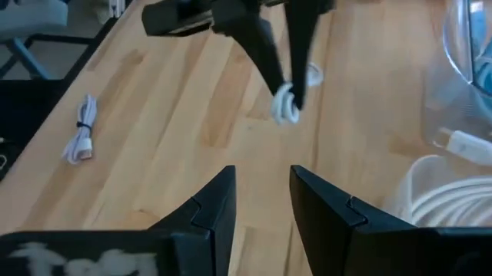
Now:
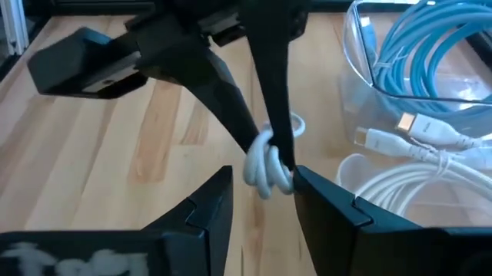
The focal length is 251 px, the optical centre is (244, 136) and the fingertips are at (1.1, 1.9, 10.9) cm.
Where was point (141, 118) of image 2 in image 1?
[213, 87]
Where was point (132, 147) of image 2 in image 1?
[202, 113]
